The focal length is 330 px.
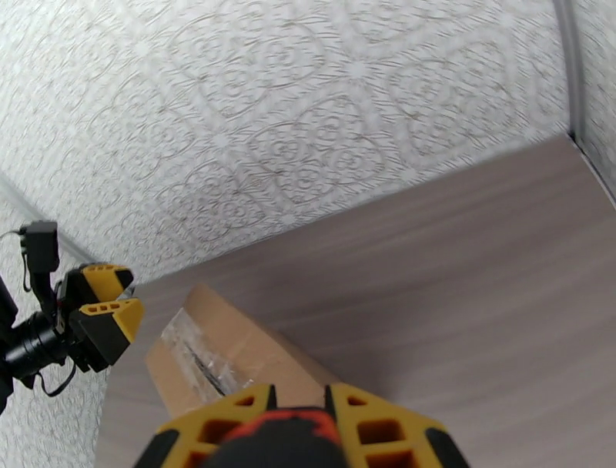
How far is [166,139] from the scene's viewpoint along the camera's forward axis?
502 millimetres

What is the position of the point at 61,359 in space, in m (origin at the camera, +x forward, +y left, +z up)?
(0.242, 0.256, -0.129)

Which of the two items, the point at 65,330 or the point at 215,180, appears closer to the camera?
the point at 65,330

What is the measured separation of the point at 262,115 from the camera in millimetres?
466

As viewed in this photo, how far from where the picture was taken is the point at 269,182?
0.56 metres

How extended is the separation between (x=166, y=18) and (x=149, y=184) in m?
0.33

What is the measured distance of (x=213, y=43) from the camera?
37.8 centimetres

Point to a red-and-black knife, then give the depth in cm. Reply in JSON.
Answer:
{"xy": [296, 430], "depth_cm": 5.6}

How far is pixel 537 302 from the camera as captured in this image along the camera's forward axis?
0.966 ft

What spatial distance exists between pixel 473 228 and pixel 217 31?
44.7 centimetres

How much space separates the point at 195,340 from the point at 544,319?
394mm

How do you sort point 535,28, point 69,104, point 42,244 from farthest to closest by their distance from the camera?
1. point 69,104
2. point 535,28
3. point 42,244

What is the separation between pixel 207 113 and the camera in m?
0.46

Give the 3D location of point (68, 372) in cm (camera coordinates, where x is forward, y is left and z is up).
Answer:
(61.1, 62.5, -36.3)

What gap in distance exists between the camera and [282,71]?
41.1 centimetres

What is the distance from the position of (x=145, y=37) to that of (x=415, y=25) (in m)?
0.38

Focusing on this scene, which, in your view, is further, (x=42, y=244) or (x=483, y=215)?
(x=483, y=215)

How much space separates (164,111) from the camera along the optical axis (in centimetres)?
46.0
